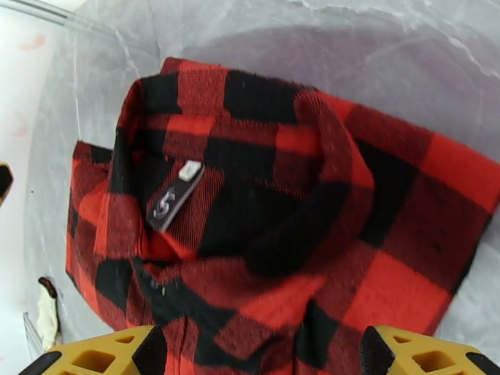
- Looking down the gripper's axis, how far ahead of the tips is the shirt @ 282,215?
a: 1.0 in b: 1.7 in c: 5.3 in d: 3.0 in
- b
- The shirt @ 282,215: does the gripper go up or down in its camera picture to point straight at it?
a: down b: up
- b
